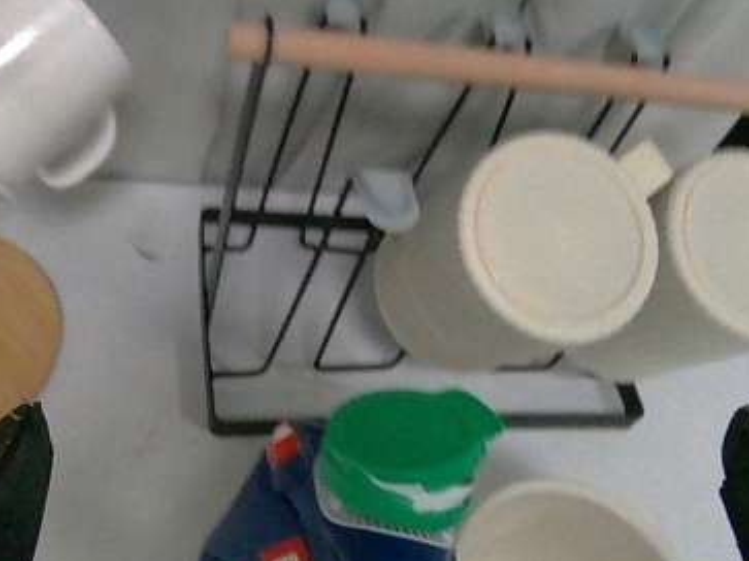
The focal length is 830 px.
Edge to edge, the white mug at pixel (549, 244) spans 10.6 cm.
